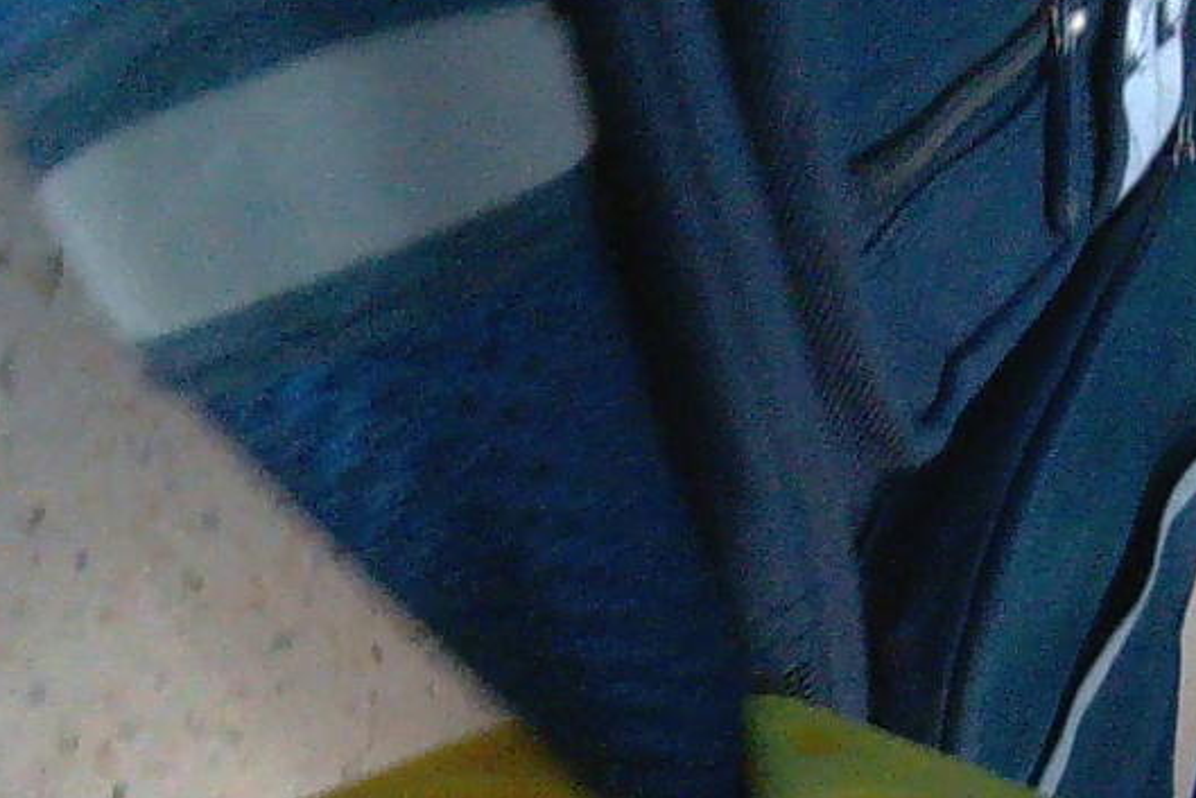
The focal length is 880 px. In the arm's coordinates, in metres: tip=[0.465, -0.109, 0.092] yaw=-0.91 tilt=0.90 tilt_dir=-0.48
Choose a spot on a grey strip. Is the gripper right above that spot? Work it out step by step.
Grey strip: at (313, 168)
Where the gripper would land: (344, 582)
Gap right in the picture ≈ -0.031 m
Gap up in the picture ≈ 0.057 m
Picture right, in the arm's axes = (cos(yaw), sin(yaw)) = (cos(-0.91), sin(-0.91)) = (0.614, -0.790)
Picture up, in the arm's axes = (-sin(yaw), cos(yaw)) = (0.790, 0.614)
Move = gap right × picture right + gap up × picture up = -0.031 × (0.614, -0.790) + 0.057 × (0.790, 0.614) = (0.026, 0.059) m
Target = tip + move = (0.465, -0.109) + (0.026, 0.059) = (0.491, -0.050) m
Distance to move = √(0.026² + 0.059²) = 0.064 m
Lined up (within 0.02 m)? 0.064 ≥ 0.02, so no
